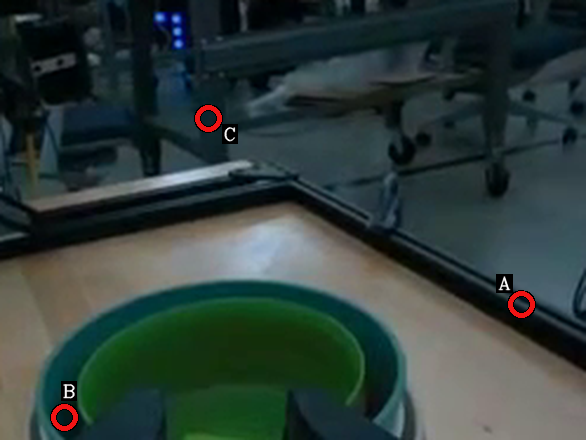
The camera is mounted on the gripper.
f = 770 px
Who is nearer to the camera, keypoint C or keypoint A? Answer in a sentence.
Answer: Keypoint A is closer to the camera.
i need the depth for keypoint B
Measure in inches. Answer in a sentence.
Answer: I'd estimate 12.2 in.
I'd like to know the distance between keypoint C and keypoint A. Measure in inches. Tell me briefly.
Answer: Somewhere around 72.1 in.
